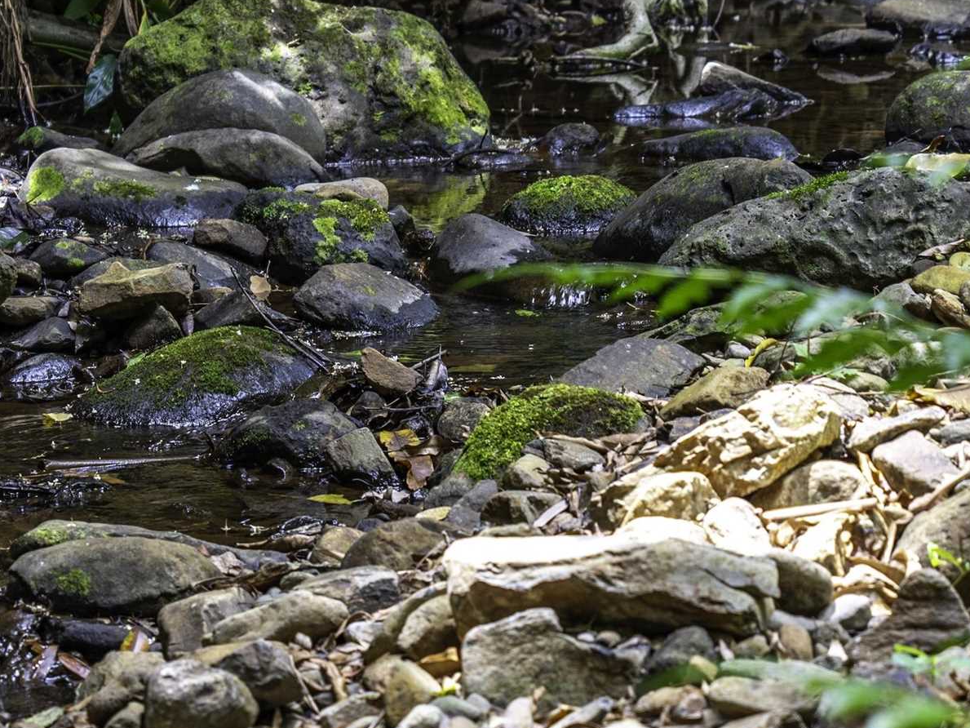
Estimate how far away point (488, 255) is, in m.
4.77
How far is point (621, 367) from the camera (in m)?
3.51
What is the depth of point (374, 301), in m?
4.38
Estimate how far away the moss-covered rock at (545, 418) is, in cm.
311.7
